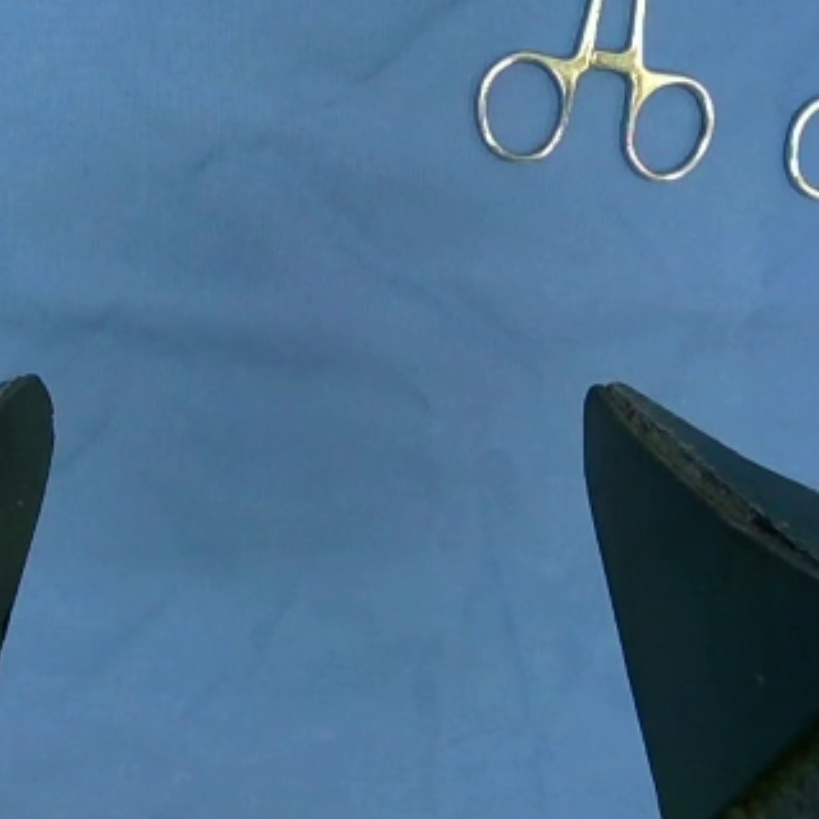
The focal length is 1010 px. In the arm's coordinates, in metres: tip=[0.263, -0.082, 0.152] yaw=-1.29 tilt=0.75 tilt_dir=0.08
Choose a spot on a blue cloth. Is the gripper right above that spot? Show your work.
Blue cloth: at (14, 16)
Spot straight below the gripper: (251, 274)
Gap right in the image ≈ -0.060 m
Gap up in the image ≈ 0.068 m
Image right, in the arm's axes = (cos(yaw), sin(yaw)) = (cos(-1.29), sin(-1.29)) = (0.277, -0.961)
Image up, in the arm's axes = (-sin(yaw), cos(yaw)) = (0.961, 0.277)
Move = gap right × image right + gap up × image up = -0.060 × (0.277, -0.961) + 0.068 × (0.961, 0.277) = (0.049, 0.076) m
Target = tip + move = (0.263, -0.082) + (0.049, 0.076) = (0.312, -0.006) m
Distance to move = √(0.049² + 0.076²) = 0.090 m
Lined up (within 0.02 m)? 0.090 ≥ 0.02, so no
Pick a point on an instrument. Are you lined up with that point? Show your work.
Instrument: at (566, 70)
Spot straight below the gripper: (251, 274)
Gap right in the image ≈ 0.088 m
Gap up in the image ≈ 0.057 m
Image right, in the arm's axes = (cos(yaw), sin(yaw)) = (cos(-1.29), sin(-1.29)) = (0.277, -0.961)
Image up, in the arm's axes = (-sin(yaw), cos(yaw)) = (0.961, 0.277)
Move = gap right × image right + gap up × image up = 0.088 × (0.277, -0.961) + 0.057 × (0.961, 0.277) = (0.079, -0.069) m
Target = tip + move = (0.263, -0.082) + (0.079, -0.069) = (0.342, -0.151) m
Distance to move = √(0.079² + (-0.069)²) = 0.105 m
Lined up (within 0.02 m)? 0.105 ≥ 0.02, so no
